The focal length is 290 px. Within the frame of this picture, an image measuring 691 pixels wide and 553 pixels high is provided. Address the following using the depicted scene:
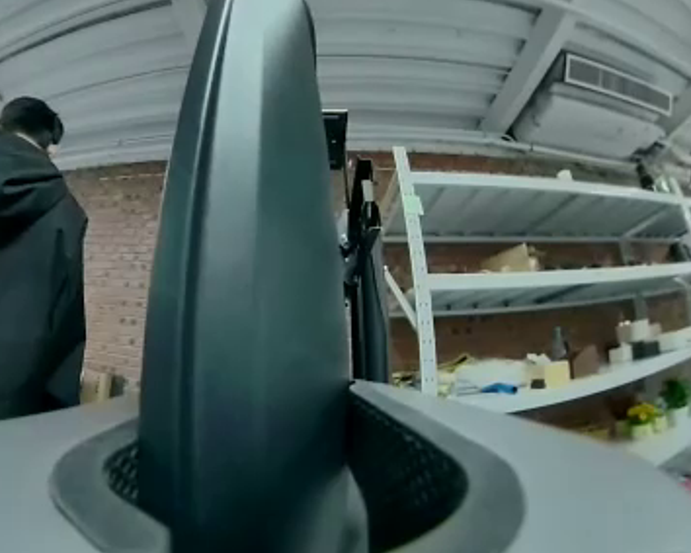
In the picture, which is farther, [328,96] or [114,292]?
[328,96]

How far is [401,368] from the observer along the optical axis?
158.1cm

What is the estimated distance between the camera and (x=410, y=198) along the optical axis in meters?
1.109

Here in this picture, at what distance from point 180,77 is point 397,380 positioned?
2246 mm

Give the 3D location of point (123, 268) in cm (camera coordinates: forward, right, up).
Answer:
(152.5, -138.2, 1.9)

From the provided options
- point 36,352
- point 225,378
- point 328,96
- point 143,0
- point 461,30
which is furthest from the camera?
point 328,96

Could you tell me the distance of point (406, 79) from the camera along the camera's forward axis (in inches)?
69.67

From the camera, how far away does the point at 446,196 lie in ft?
4.162

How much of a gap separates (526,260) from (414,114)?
1.449 metres

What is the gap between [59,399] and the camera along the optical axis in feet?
1.358

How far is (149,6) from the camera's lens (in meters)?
0.993

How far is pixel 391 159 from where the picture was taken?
6.435 ft

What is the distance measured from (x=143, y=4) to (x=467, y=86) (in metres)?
2.172

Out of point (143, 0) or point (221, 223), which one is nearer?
point (221, 223)

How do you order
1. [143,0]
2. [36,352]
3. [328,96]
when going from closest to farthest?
[36,352], [143,0], [328,96]

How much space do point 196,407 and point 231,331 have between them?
0.019 metres

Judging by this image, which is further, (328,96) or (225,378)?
(328,96)

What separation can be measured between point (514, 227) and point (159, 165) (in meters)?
2.397

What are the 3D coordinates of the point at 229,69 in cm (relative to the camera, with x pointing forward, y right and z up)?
(7.8, -3.6, 6.9)

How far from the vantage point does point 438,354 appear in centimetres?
161.9

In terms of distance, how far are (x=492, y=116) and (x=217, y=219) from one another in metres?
2.554

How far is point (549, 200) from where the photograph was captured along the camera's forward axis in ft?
4.370

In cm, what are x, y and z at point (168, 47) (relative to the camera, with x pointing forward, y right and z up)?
(127.2, -103.4, 141.1)
